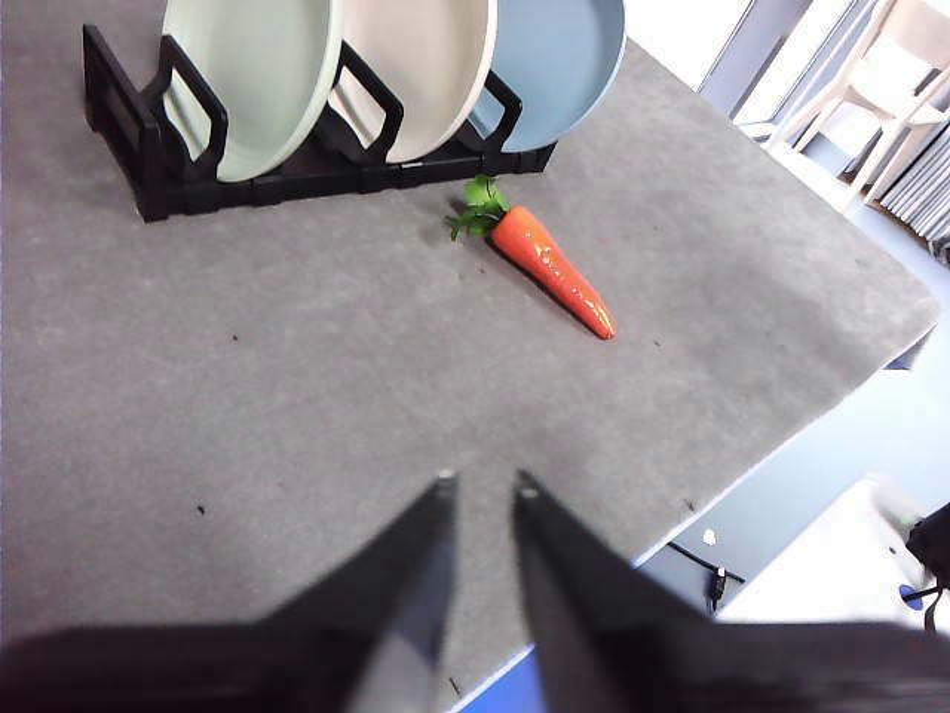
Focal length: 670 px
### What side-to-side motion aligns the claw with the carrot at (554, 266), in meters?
0.057 meters to the right

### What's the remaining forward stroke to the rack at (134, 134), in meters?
Approx. 0.362 meters

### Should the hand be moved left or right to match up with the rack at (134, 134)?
Left

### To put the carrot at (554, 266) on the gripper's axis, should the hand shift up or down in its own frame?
Down

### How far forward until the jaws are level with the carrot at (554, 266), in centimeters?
Approx. 43.5 centimeters

